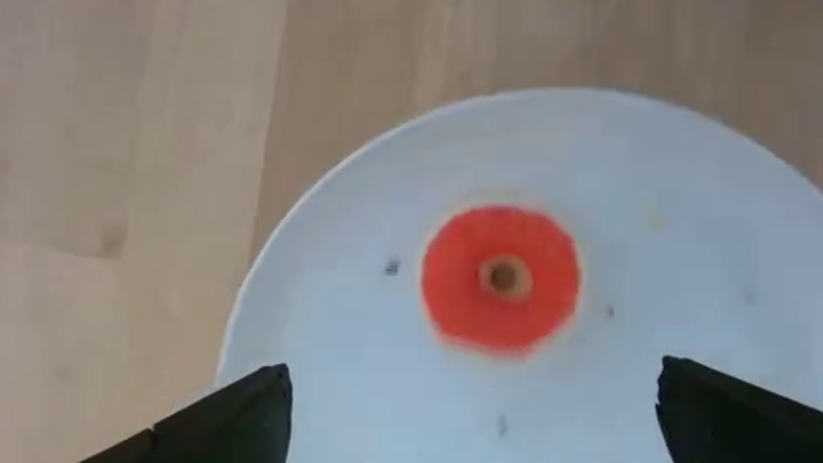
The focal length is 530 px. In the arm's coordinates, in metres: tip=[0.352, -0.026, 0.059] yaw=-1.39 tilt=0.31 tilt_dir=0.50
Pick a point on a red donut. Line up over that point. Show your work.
Red donut: at (503, 276)
Spot straight below the gripper: (472, 338)
Offset right in the image: about 0.008 m
Offset up in the image: about 0.018 m
Image right, in the arm's axes = (cos(yaw), sin(yaw)) = (cos(-1.39), sin(-1.39)) = (0.180, -0.984)
Image up, in the arm's axes = (-sin(yaw), cos(yaw)) = (0.984, 0.180)
Move = offset right * image right + offset up * image up = 0.008 * (0.180, -0.984) + 0.018 * (0.984, 0.180) = (0.019, -0.005) m
Goal = tip + move = (0.352, -0.026) + (0.019, -0.005) = (0.371, -0.031) m
Distance to move = sqrt(0.019^2 + (-0.005)^2) = 0.01965 m
Lined up before moving (within 0.02 m)? 0.01965 < 0.02, so yes
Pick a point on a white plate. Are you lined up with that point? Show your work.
White plate: at (383, 440)
Spot straight below the gripper: (472, 338)
Offset right in the image: about -0.029 m
Offset up in the image: about -0.038 m
Image right, in the arm's axes = (cos(yaw), sin(yaw)) = (cos(-1.39), sin(-1.39)) = (0.180, -0.984)
Image up, in the arm's axes = (-sin(yaw), cos(yaw)) = (0.984, 0.180)
Move = offset right * image right + offset up * image up = -0.029 * (0.180, -0.984) + (-0.038) * (0.984, 0.180) = (-0.043, 0.022) m
Goal = tip + move = (0.352, -0.026) + (-0.043, 0.022) = (0.309, -0.004) m
Distance to move = sqrt((-0.043)^2 + 0.022^2) = 0.048 m
Lined up (within 0.02 m)? 0.048 >= 0.02, so no
